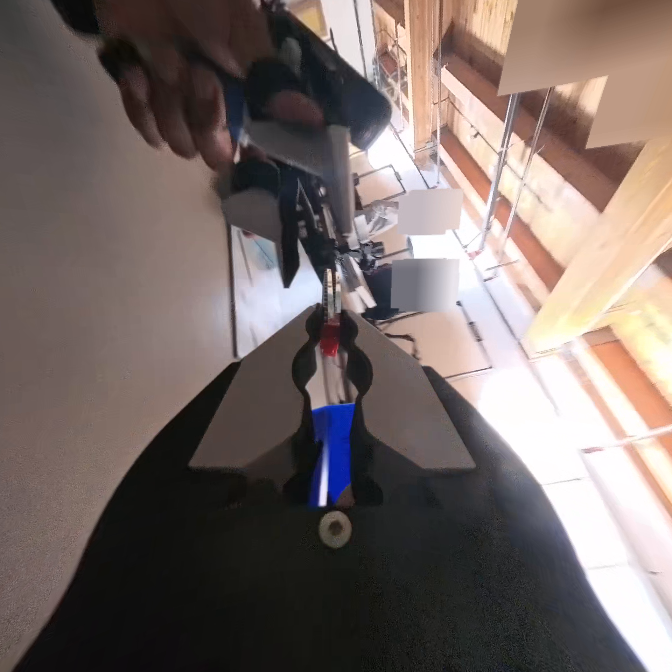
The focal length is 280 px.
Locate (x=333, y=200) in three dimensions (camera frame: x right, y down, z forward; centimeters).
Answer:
(-0.1, -7.8, 16.2)

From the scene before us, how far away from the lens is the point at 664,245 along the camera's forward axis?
2.145 meters

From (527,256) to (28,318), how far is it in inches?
191.07

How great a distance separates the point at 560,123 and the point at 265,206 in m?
4.418

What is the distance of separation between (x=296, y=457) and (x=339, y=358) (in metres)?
0.753

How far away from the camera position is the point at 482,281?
444.6cm

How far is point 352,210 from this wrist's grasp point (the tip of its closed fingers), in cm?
5.8

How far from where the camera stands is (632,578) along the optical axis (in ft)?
9.009

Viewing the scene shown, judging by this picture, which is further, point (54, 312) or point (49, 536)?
point (54, 312)

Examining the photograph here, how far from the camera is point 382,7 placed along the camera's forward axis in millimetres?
4958

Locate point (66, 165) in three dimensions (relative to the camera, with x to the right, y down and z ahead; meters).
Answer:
(-0.148, -0.094, 0.155)

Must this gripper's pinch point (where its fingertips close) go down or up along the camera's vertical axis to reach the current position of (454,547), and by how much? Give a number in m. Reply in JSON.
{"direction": "down", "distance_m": 0.051}

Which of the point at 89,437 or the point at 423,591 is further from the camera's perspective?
the point at 89,437

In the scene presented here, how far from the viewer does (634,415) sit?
2.832 m

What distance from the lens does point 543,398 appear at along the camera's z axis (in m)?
3.573

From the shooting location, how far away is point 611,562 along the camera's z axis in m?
2.839

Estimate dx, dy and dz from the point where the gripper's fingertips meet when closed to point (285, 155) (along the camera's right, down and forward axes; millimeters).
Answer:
(-26, -85, 3)

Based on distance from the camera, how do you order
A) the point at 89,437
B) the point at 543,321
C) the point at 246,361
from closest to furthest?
the point at 246,361 < the point at 89,437 < the point at 543,321

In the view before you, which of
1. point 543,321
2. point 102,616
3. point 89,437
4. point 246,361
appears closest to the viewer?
point 102,616

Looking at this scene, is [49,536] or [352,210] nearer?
[49,536]

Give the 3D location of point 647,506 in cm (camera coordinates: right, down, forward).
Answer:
(309.5, 169.3, 280.3)

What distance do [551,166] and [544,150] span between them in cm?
26.0

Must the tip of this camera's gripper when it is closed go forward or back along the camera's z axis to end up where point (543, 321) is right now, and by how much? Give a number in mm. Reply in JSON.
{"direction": "forward", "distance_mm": 3112}

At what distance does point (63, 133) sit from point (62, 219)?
2.30 inches

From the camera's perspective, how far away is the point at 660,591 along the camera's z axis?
2.569 metres

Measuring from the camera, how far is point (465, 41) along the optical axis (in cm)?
413.2

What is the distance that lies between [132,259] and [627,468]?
176.01 inches
